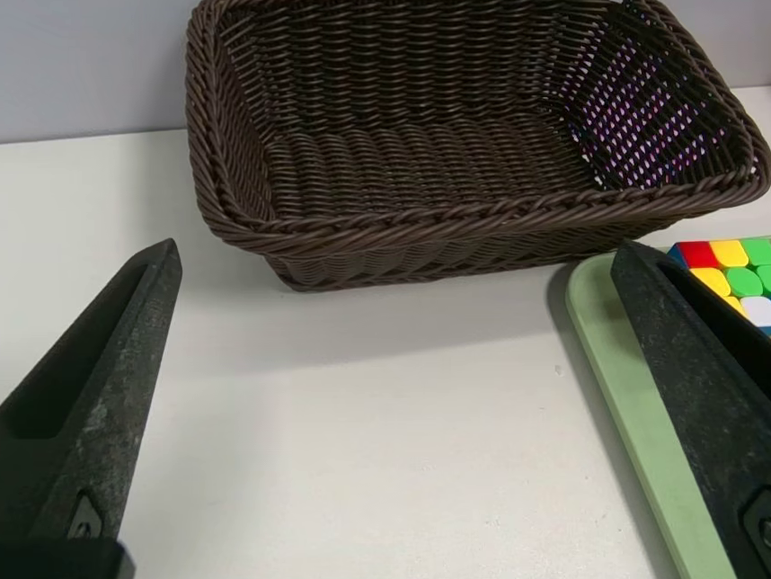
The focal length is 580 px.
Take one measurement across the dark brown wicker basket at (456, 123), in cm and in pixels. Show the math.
True size ≈ 30.0 cm
Opposite edges: (189, 148), (735, 96)
Size in pixels = sqrt((735 - 189)^2 + (148 - 96)^2) = 548 px
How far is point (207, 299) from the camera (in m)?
0.357
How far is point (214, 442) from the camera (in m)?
0.307
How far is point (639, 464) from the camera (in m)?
0.296
